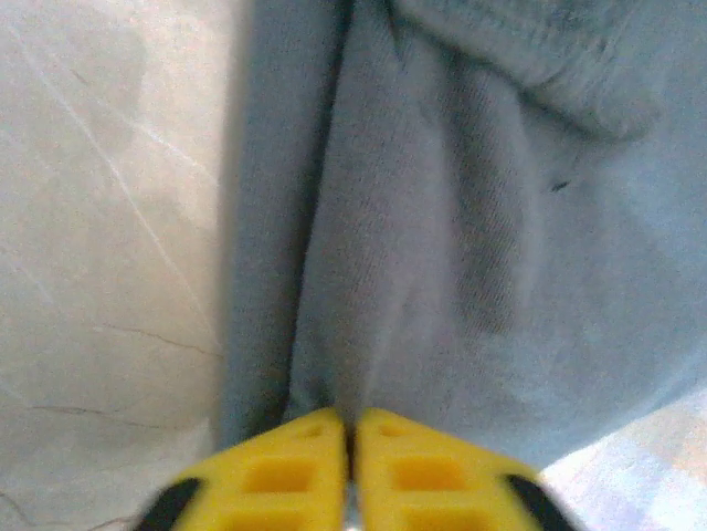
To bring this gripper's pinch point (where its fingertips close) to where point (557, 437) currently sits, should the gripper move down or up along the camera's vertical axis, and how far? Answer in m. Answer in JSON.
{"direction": "down", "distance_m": 0.030}

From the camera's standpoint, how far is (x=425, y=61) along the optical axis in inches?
3.45

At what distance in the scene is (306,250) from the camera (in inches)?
3.55

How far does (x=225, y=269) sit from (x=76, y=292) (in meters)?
0.03

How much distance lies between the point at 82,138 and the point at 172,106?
0.01 metres

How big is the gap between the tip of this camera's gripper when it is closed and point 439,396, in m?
0.03

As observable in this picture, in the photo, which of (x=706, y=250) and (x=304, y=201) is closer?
(x=304, y=201)

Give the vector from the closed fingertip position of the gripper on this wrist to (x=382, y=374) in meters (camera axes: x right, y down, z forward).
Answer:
(0.007, -0.010, 0.008)

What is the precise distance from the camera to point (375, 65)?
3.19 inches

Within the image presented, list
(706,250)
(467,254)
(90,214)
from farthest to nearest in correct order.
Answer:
(706,250) > (467,254) > (90,214)

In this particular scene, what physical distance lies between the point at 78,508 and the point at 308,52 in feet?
0.31

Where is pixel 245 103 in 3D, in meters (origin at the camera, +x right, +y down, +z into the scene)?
(-0.018, -0.029, 0.076)

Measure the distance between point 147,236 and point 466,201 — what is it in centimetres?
6.9

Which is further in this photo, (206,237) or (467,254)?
(467,254)

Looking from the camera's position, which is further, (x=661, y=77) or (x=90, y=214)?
(x=661, y=77)

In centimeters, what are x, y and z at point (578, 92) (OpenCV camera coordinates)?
(5.9, -4.4, 10.9)

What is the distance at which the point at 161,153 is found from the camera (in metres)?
0.07

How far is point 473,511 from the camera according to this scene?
5.7 centimetres

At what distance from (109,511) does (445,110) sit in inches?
4.23

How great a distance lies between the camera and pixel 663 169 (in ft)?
0.49

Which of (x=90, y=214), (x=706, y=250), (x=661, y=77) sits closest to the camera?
(x=90, y=214)

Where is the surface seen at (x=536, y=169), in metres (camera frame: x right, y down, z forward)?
(0.050, -0.026, 0.114)

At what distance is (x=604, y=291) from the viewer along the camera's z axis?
0.15 meters

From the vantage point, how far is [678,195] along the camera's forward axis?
0.16 m

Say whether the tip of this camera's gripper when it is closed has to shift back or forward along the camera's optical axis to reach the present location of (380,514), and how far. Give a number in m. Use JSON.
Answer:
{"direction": "back", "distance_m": 0.038}

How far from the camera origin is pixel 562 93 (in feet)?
0.35
